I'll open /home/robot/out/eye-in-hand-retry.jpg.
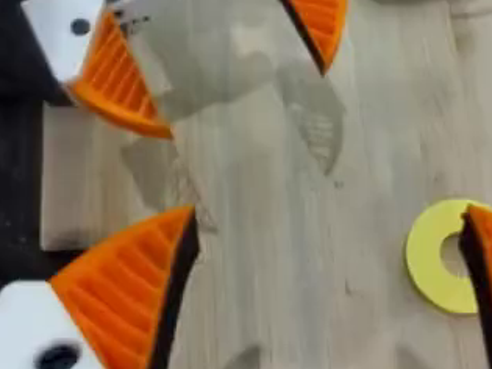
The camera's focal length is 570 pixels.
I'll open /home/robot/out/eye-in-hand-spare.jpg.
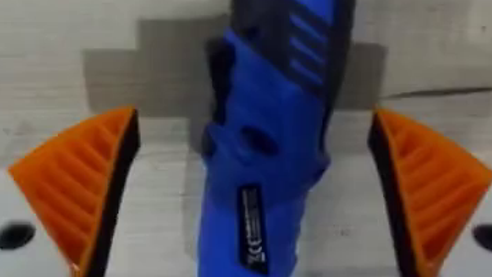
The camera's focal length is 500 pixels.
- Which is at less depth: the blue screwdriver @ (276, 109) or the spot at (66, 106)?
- the blue screwdriver @ (276, 109)
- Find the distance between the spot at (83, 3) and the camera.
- around 21.0 cm
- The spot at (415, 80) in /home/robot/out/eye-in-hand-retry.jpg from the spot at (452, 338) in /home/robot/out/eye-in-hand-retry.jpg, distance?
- around 22.1 cm
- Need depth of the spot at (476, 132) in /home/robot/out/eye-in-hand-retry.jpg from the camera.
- around 46.7 cm
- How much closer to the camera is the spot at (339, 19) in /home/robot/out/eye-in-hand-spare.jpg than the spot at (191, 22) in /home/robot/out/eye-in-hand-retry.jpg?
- 35.0 cm
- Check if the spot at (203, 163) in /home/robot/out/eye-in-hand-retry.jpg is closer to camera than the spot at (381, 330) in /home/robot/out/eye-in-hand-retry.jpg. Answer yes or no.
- no
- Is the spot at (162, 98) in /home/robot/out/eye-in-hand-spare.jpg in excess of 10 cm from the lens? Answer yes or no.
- yes
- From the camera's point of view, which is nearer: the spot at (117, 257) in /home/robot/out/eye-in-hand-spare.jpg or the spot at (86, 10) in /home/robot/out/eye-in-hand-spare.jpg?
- the spot at (86, 10) in /home/robot/out/eye-in-hand-spare.jpg
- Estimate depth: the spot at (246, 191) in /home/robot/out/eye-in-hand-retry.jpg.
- around 47.3 cm
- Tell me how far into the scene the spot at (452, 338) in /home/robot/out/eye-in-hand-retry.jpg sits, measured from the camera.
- around 41.4 cm
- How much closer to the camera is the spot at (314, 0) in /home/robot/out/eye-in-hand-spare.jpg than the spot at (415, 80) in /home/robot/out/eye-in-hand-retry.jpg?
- 31.3 cm
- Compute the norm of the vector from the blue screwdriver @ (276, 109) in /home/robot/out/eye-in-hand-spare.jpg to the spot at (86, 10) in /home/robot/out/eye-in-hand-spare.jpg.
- around 9.3 cm
